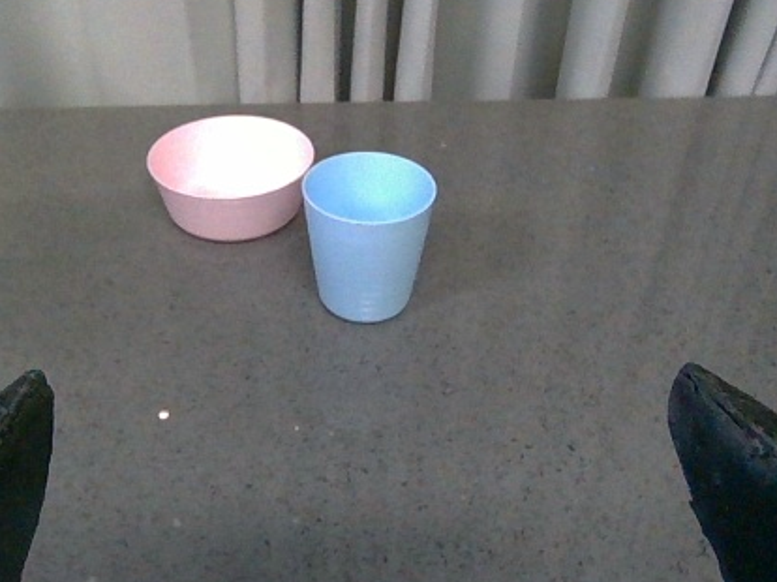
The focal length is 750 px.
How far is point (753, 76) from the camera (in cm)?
69.4
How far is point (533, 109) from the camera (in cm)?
70.0
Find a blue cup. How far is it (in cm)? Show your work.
Pixel: (368, 201)
Edge pixels: (369, 153), (369, 321)
Span in pixels = 321 - 153 = 168 px
Real span ≈ 10.4 cm
Distance = focal length × real span / span in pixels = 750 × 10.4 / 168 = 46.4 cm
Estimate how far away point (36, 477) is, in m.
0.093
